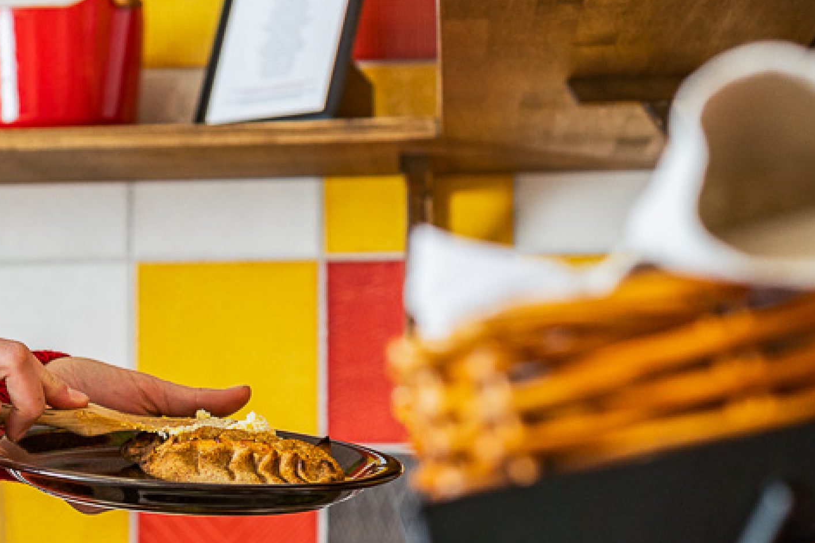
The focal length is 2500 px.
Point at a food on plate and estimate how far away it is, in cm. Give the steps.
Position in the image: (233, 458)
Edges: (126, 451), (340, 465)
Span in the image = sqrt((340 - 126)**2 + (465 - 451)**2) = 214 px
Real span ~ 13.5 cm
Depth = focal length * real span / span in the image = 2500 * 13.5 / 214 = 157.7 cm
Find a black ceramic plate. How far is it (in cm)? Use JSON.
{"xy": [156, 496], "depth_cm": 142.3}
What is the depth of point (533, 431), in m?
0.90
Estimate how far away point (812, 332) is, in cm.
89.8
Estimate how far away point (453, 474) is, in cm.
91.6
